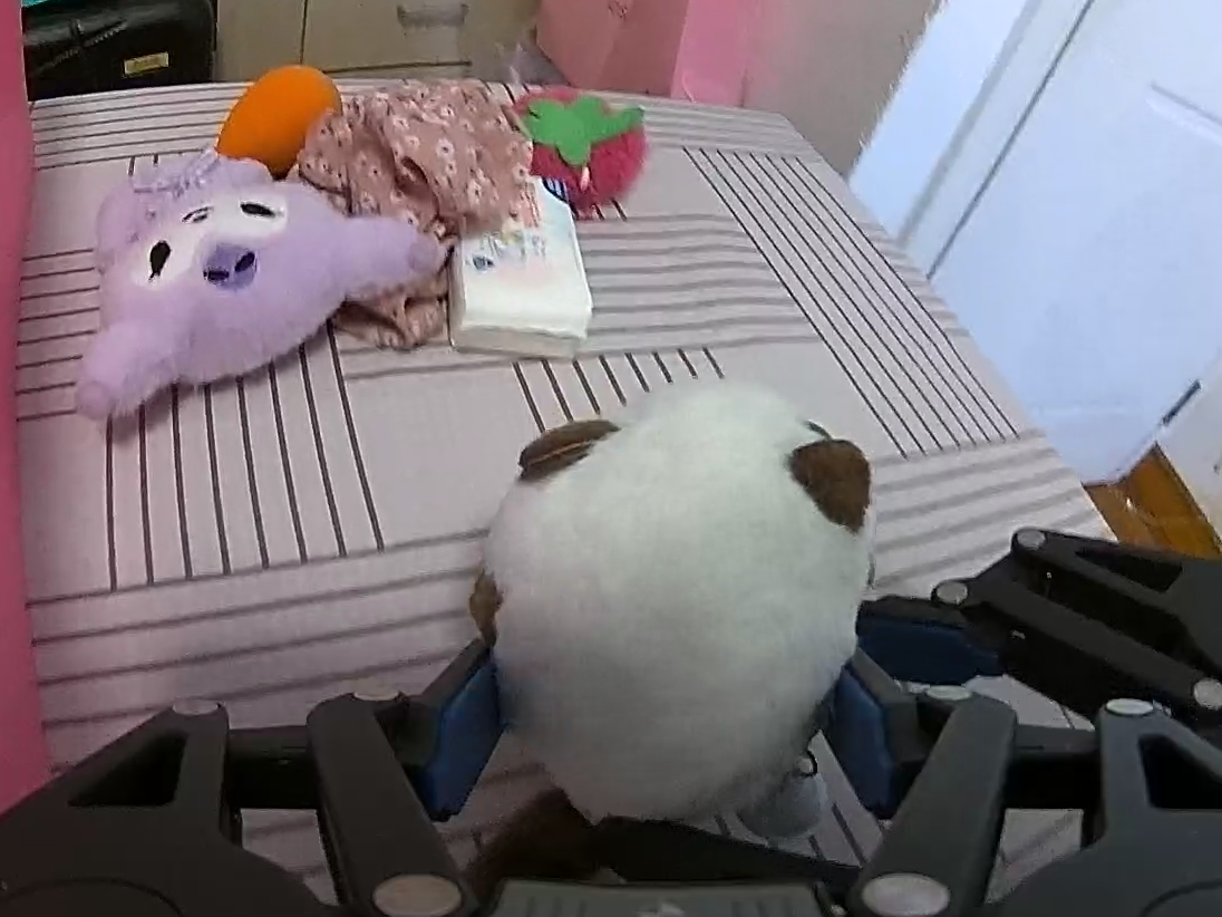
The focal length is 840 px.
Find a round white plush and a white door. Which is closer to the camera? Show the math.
Round white plush: pixel (679, 621), depth ~ 12.3 cm
White door: pixel (1146, 108), depth ~ 66.0 cm
Comparison: 12.3 < 66.0
Closer to the camera: round white plush
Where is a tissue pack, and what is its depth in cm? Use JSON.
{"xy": [523, 278], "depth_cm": 25.6}
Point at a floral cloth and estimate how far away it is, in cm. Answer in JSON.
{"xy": [411, 163], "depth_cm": 22.9}
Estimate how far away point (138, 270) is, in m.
0.193
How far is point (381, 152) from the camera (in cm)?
23.4
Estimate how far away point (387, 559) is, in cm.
20.3
